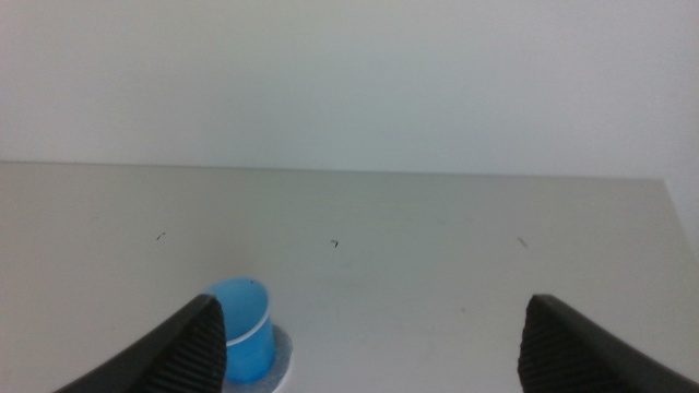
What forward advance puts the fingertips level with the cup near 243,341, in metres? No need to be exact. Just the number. 0.23
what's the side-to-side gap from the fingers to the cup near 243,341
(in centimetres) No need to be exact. left by 9
